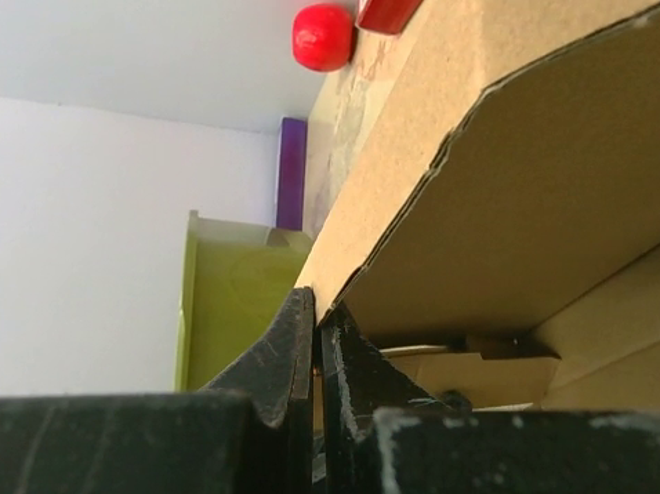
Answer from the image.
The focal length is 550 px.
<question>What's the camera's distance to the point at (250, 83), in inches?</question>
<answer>31.4 in</answer>
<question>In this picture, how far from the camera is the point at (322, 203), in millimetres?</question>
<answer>720 mm</answer>
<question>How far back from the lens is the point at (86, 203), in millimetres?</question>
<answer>806 mm</answer>
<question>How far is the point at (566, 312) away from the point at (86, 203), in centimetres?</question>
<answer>74.7 cm</answer>
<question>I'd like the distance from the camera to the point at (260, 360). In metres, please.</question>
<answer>0.096 m</answer>
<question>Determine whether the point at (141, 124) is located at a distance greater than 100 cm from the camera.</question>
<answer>no</answer>
